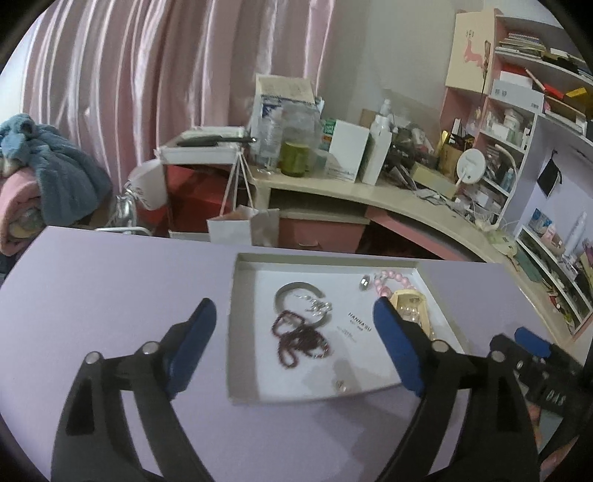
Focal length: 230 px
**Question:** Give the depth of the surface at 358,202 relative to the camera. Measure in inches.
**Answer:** 30.4

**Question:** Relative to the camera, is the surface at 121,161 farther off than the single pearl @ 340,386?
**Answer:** Yes

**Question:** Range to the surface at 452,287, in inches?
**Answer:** 13.7

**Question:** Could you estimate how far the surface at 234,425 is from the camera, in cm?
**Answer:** 14.5

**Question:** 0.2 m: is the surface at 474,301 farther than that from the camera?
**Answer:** Yes

